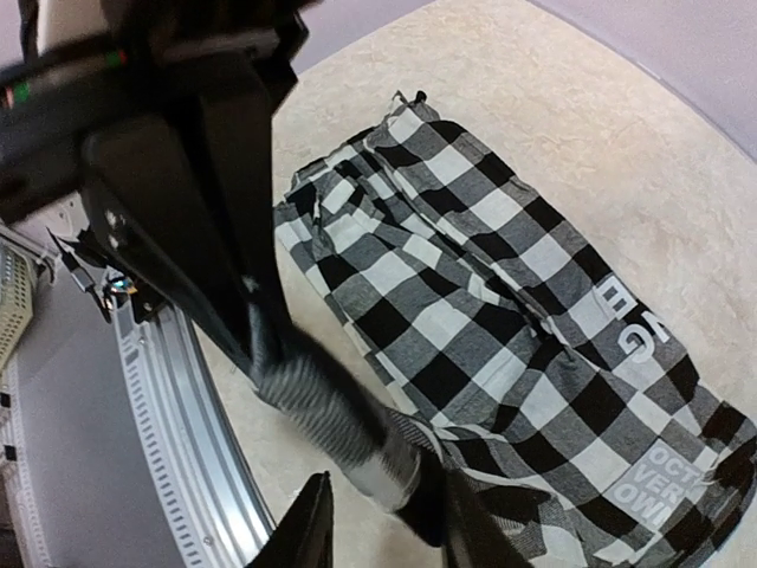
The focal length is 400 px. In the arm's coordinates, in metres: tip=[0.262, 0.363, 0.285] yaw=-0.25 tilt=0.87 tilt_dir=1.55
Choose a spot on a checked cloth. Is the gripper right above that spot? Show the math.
Checked cloth: pixel (552, 389)
Going straight down, the gripper lands at: (466, 457)
Offset right in the picture: about 0.078 m
Offset up in the picture: about 0.049 m
Picture right, in the arm's axes = (cos(yaw), sin(yaw)) = (cos(-0.25), sin(-0.25)) = (0.969, -0.247)
Picture up, in the arm's axes = (-sin(yaw), cos(yaw)) = (0.247, 0.969)
Move = offset right * picture right + offset up * picture up = 0.078 * (0.969, -0.247) + 0.049 * (0.247, 0.969) = (0.088, 0.028) m
Target = tip + move = (0.262, 0.363) + (0.088, 0.028) = (0.350, 0.391) m
Distance to move = sqrt(0.088^2 + 0.028^2) = 0.092 m
Lined up (within 0.02 m)? 0.092 >= 0.02, so no
